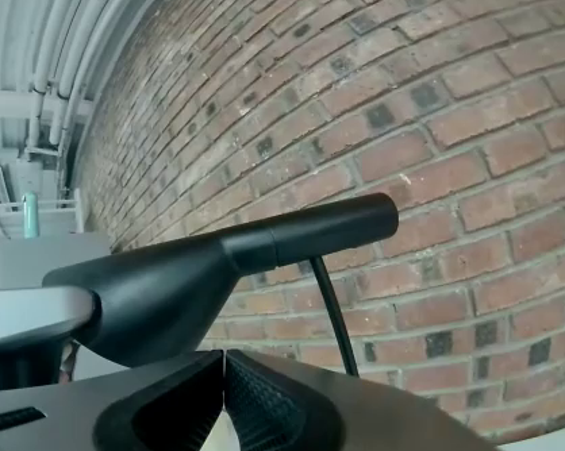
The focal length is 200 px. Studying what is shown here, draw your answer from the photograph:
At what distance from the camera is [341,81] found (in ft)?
1.04

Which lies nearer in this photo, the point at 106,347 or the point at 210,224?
the point at 106,347

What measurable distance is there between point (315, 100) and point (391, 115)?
0.12 metres

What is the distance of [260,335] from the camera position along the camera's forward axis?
0.40m

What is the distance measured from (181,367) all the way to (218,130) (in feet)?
1.57

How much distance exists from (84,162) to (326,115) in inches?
68.25

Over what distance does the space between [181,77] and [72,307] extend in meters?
0.67

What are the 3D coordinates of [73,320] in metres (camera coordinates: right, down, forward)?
(-0.106, 0.048, 0.064)

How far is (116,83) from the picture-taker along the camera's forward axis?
29.86 inches

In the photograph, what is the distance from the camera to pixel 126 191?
2.232ft

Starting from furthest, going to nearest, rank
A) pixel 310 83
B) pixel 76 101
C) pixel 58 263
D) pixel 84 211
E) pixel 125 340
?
pixel 84 211
pixel 76 101
pixel 58 263
pixel 310 83
pixel 125 340

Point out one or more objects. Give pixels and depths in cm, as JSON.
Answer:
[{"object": "thin black stem", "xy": [334, 303], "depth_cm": 17.6}]

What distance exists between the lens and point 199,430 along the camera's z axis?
63mm

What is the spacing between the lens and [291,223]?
16.3 cm

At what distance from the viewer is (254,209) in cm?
40.3

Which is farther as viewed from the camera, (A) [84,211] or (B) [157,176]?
(A) [84,211]

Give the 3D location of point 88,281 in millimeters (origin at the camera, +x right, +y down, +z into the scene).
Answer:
(-117, 33, 86)

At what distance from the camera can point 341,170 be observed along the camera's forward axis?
0.33 metres
